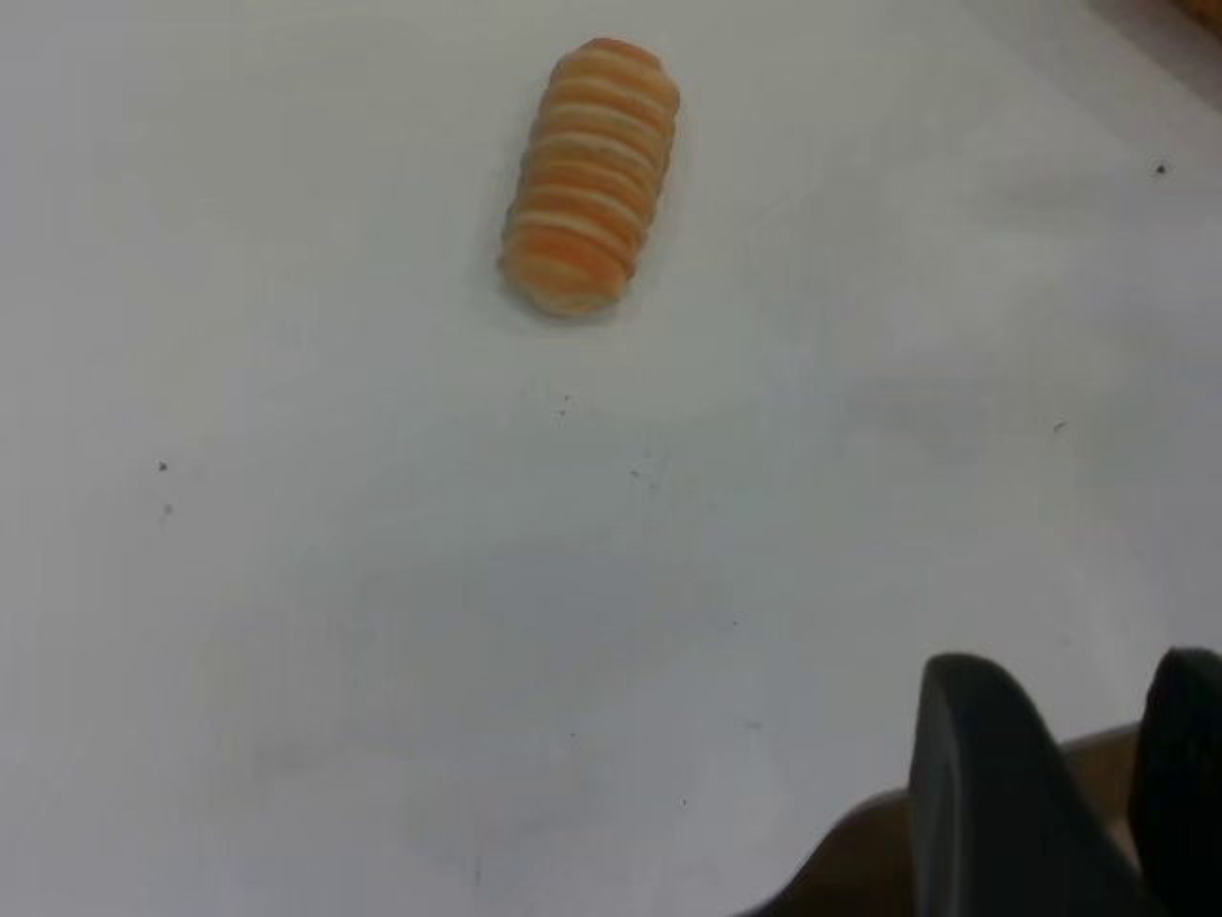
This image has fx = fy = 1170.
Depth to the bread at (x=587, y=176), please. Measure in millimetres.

About 499 mm from the camera.

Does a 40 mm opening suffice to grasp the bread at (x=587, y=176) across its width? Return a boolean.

False

